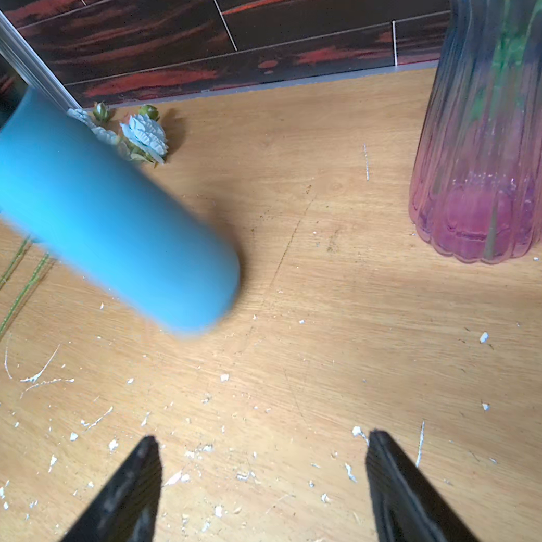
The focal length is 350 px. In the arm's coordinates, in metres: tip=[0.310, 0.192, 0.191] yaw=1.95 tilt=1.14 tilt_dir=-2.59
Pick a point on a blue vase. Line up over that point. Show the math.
Blue vase: pixel (49, 178)
Spot straight below the gripper: (353, 501)
Gap right in the image: about -0.132 m
Gap up in the image: about 0.144 m
Image right, in the arm's axes = (cos(yaw), sin(yaw)) = (cos(1.95), sin(1.95)) = (-0.370, 0.929)
Image up, in the arm's axes = (-sin(yaw), cos(yaw)) = (-0.929, -0.370)
Move = gap right * image right + gap up * image up = -0.132 * (-0.370, 0.929) + 0.144 * (-0.929, -0.370) = (-0.085, -0.176) m
Goal = tip + move = (0.310, 0.192) + (-0.085, -0.176) = (0.225, 0.016) m
Length of the move = sqrt((-0.085)^2 + (-0.176)^2) = 0.195 m
Already lined up (within 0.02 m)? 0.195 >= 0.02, so no
